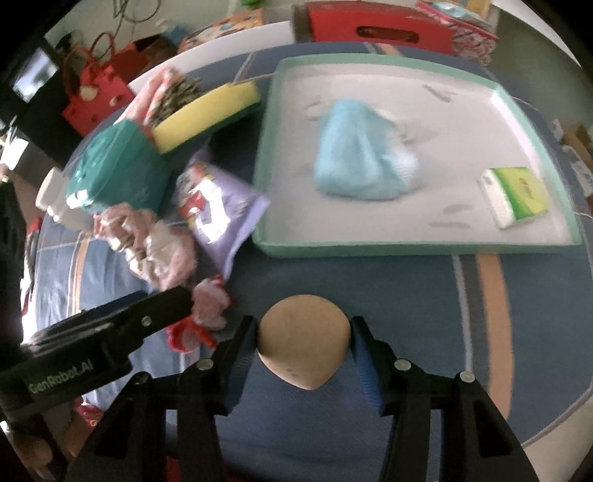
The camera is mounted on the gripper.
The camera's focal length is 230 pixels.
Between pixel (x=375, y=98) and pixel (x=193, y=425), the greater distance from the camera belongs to pixel (x=375, y=98).
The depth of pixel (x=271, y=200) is 6.6in.
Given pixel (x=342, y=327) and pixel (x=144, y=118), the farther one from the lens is pixel (x=144, y=118).
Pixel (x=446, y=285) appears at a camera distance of 5.2in.
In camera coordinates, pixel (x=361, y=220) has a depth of 6.0in.
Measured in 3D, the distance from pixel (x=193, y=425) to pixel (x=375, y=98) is 10.9in.
